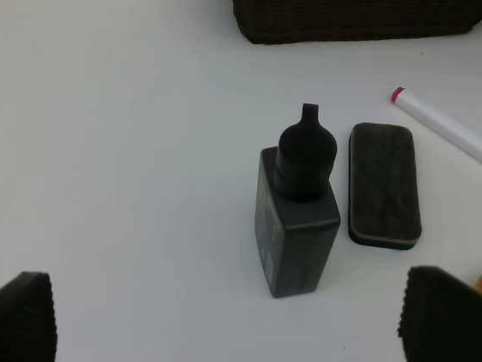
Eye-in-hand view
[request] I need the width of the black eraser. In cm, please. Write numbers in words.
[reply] five centimetres
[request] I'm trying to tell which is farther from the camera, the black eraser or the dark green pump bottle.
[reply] the black eraser
